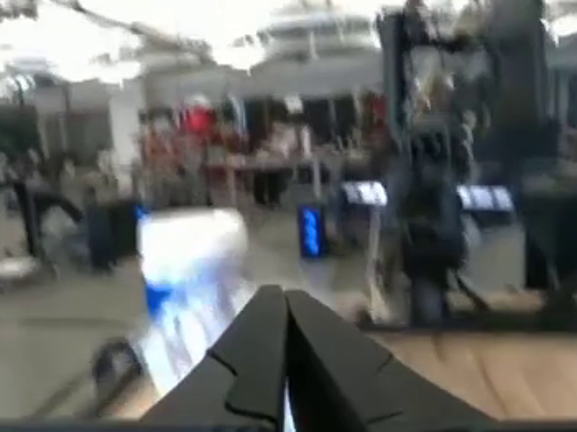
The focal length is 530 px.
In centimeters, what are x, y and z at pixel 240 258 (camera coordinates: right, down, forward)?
(-4.8, 4.2, 52.5)

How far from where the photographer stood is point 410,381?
0.226ft

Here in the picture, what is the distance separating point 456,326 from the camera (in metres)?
0.80

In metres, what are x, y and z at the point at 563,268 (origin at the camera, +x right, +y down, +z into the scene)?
(0.576, 0.112, 1.184)

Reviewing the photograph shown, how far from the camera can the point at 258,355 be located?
0.07 m

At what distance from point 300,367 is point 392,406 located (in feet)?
0.09

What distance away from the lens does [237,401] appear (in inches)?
2.42

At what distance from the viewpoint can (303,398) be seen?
0.281 ft

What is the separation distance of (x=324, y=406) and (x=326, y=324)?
17 millimetres

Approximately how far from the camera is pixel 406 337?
78.0 cm

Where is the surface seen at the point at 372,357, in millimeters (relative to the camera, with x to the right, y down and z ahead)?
(11, 20, 76)

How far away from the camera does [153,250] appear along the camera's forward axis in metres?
0.51

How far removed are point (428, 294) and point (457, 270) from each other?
55mm

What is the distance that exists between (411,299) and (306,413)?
725 mm

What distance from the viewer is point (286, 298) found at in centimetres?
10.0

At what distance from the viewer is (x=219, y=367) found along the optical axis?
0.07m
